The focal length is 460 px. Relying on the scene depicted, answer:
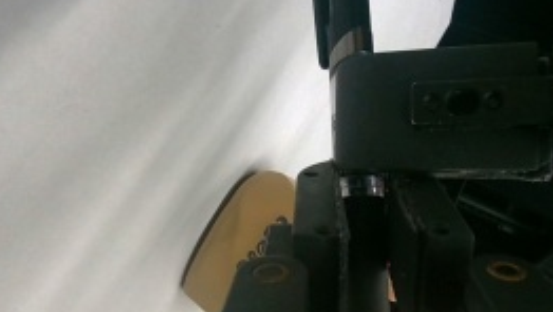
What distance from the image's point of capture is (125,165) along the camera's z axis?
0.16m

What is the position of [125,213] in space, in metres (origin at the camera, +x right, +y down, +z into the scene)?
(-0.053, 0.021, 0.168)

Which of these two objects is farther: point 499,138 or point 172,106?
point 172,106

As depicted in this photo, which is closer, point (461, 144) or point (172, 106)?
point (461, 144)

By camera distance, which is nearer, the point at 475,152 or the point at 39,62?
the point at 475,152

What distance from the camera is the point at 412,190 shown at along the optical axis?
0.267 ft

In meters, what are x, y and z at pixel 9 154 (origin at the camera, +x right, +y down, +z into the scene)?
(-0.065, 0.000, 0.118)

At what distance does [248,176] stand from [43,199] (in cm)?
11.9

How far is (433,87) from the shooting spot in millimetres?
66

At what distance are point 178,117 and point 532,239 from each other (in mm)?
1877

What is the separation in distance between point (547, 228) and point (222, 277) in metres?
1.76

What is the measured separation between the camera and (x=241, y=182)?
0.24 metres

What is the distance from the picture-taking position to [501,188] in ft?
5.27

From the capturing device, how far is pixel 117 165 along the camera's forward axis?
15.3 centimetres

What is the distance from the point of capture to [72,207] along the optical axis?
14.5cm

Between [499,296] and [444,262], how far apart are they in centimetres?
1.0

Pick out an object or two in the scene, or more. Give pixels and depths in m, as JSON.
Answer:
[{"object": "pen", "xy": [366, 281], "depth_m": 0.087}]

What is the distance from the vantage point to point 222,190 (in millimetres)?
224
